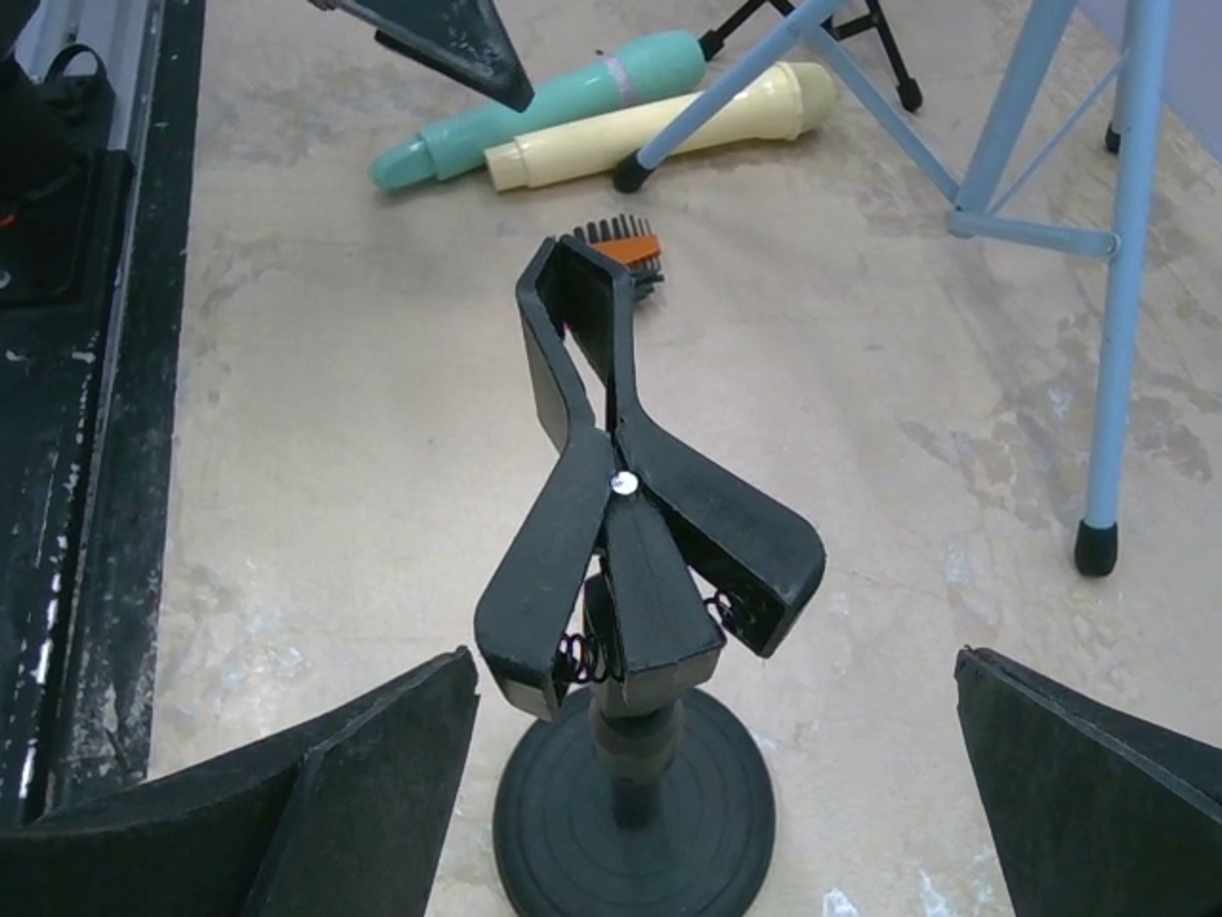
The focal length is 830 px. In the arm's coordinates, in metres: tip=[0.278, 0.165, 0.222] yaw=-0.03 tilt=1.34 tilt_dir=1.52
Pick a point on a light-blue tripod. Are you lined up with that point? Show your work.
Light-blue tripod: at (1116, 243)
Where the gripper would land if lowered vertically: (715, 672)
Gap right in the picture ≈ 0.176 m
Gap up in the picture ≈ 0.222 m
Picture right, in the arm's axes = (cos(yaw), sin(yaw)) = (cos(-0.03), sin(-0.03)) = (1.000, -0.030)
Picture up, in the arm's axes = (-sin(yaw), cos(yaw)) = (0.030, 1.000)
Move = gap right × picture right + gap up × picture up = 0.176 × (1.000, -0.030) + 0.222 × (0.030, 1.000) = (0.183, 0.217) m
Goal = tip + move = (0.278, 0.165) + (0.183, 0.217) = (0.461, 0.382) m
Distance to move = √(0.183² + 0.217²) = 0.284 m
Lined up (within 0.02 m)? 0.284 ≥ 0.02, so no
